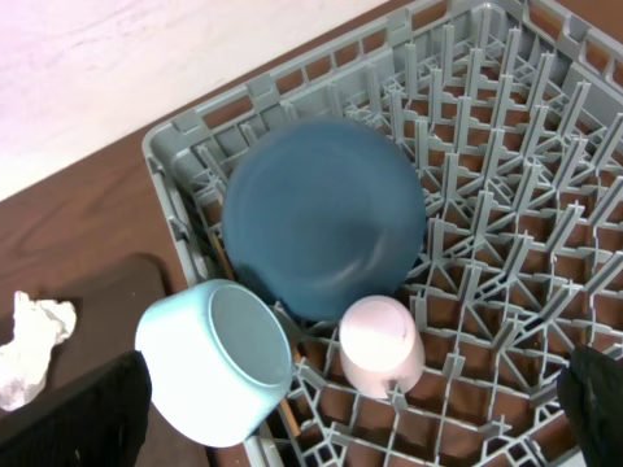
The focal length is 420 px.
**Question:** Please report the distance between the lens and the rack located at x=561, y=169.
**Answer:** Maybe 421 mm.

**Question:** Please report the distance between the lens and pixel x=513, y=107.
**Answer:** Maybe 489 mm.

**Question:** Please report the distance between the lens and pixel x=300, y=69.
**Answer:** Maybe 522 mm.

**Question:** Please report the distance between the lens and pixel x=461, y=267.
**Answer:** Maybe 415 mm.

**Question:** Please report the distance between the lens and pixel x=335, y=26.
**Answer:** Maybe 668 mm.

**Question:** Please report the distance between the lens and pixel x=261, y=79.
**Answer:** Maybe 492 mm.

